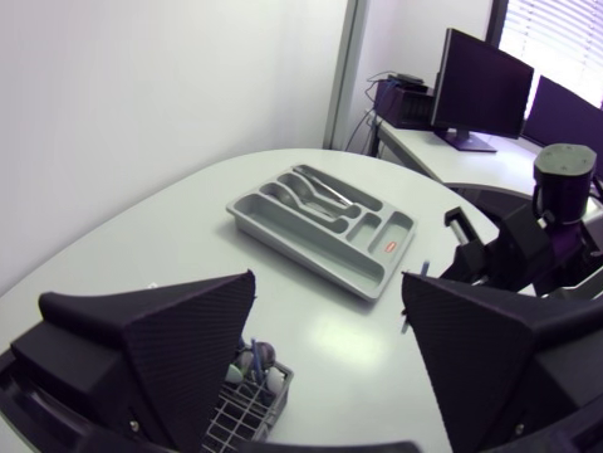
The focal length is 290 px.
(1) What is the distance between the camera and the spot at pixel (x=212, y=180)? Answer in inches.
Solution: approx. 30.2 inches
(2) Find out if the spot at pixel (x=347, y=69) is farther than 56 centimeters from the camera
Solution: yes
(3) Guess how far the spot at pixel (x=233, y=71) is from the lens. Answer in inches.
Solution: approx. 29.2 inches
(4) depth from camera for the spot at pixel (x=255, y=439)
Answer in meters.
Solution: approx. 0.211 meters
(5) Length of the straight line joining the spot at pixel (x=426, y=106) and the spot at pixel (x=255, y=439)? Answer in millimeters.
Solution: approx. 1452 millimeters
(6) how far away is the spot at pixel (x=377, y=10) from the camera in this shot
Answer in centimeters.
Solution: approx. 122.6 centimeters
